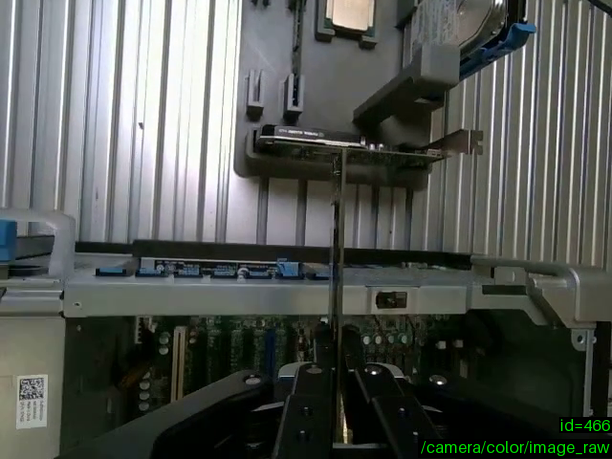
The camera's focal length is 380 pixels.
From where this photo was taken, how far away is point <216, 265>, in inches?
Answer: ~13.7 inches
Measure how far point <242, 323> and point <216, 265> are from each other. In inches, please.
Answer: ~2.3 inches
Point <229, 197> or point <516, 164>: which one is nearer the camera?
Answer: Point <229, 197>
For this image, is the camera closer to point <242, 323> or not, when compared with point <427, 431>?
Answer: No
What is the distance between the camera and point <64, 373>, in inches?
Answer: ~7.3 inches
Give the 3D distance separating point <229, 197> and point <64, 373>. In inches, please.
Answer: ~8.4 inches
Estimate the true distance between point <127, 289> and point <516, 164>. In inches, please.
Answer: ~17.4 inches
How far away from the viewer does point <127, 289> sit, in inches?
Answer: ~7.4 inches
